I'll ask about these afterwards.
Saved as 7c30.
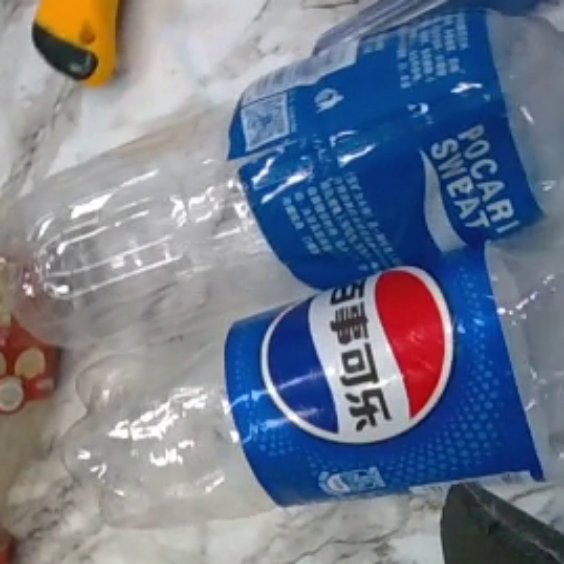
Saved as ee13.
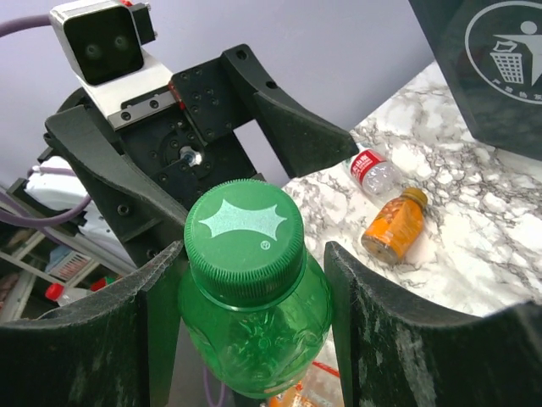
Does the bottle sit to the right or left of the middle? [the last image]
right
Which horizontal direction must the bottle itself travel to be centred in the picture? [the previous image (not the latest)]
left
